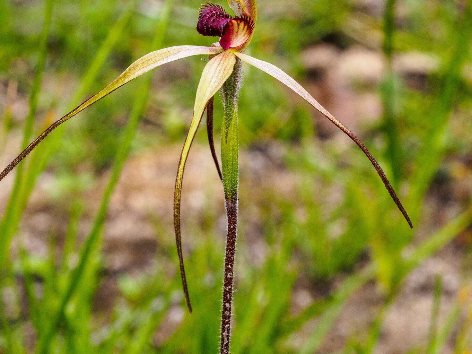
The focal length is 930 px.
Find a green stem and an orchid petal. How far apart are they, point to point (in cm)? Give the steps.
Green stem: at (390, 45), depth ≈ 33.6 cm
Orchid petal: at (201, 100), depth ≈ 16.0 cm
Gap in the image plane ≈ 7.3 cm
Depth gap = 33.6 - 16.0 = 17.6 cm
Straight-line distance = sqrt(gap in the image plane^2 + depth gap^2) = sqrt(7.3^2 + 17.6^2) = 19.1 cm
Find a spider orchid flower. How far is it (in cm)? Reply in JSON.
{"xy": [210, 76], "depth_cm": 16.4}
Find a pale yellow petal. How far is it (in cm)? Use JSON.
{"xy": [110, 88], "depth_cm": 16.0}
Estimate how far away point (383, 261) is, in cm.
32.8
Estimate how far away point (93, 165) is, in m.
0.408
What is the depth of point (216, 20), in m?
0.173
